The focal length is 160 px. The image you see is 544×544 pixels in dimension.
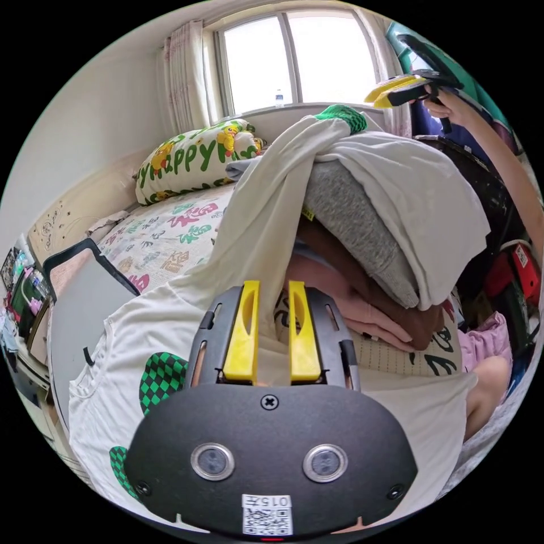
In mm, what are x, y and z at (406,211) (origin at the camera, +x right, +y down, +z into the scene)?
(141, -72, 127)

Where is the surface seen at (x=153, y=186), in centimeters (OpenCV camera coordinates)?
(-86.9, -65.8, 82.8)

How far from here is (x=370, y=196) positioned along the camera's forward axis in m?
0.138

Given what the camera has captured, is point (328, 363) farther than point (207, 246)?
No

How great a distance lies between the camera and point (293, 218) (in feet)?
0.517

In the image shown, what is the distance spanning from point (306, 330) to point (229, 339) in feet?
0.132

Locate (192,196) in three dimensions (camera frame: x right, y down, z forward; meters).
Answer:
(-0.474, -0.471, 0.778)

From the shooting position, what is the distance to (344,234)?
6.06 inches

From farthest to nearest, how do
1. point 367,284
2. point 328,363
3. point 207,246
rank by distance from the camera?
point 207,246 > point 367,284 > point 328,363

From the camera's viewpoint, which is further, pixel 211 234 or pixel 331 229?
pixel 211 234

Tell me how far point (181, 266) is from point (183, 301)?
0.110m

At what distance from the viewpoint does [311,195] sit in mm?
154

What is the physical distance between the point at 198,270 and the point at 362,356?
0.293m

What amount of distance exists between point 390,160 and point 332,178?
7.8cm

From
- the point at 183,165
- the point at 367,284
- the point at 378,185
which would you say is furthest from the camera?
the point at 183,165

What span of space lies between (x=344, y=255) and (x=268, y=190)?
11.5 cm

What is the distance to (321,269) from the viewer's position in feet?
0.644

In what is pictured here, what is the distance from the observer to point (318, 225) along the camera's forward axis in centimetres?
17.1

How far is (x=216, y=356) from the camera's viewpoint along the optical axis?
6.7 centimetres

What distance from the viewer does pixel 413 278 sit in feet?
0.454

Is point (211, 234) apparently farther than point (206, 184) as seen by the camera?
No

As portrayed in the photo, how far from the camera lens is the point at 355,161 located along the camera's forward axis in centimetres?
13.3

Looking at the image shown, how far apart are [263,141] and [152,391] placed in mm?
1346
